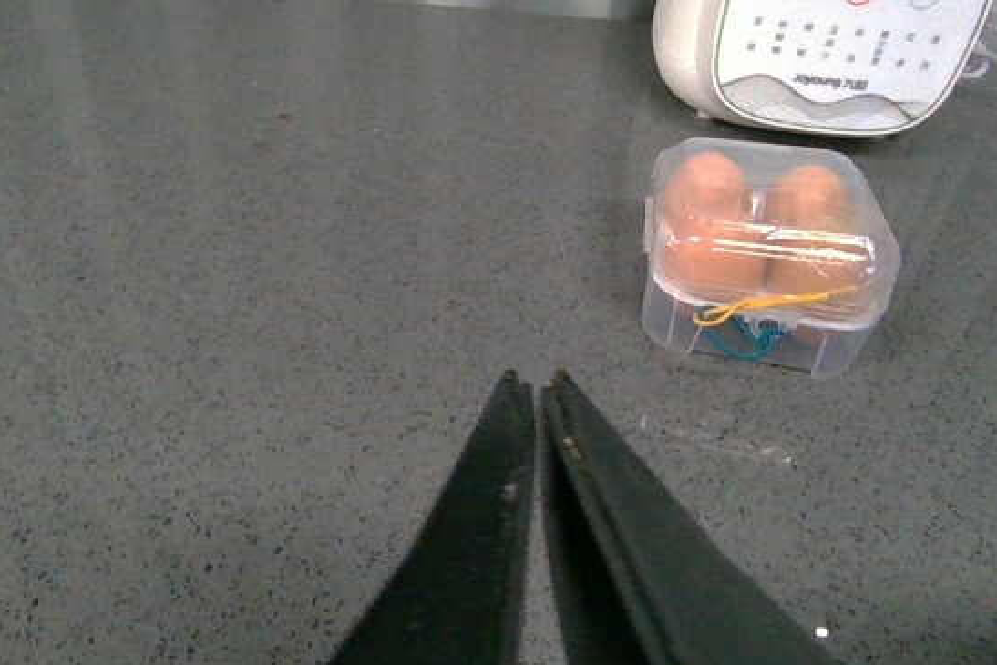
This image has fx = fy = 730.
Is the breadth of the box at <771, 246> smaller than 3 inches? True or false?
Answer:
false
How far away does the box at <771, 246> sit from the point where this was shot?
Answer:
roughly 11.7 inches
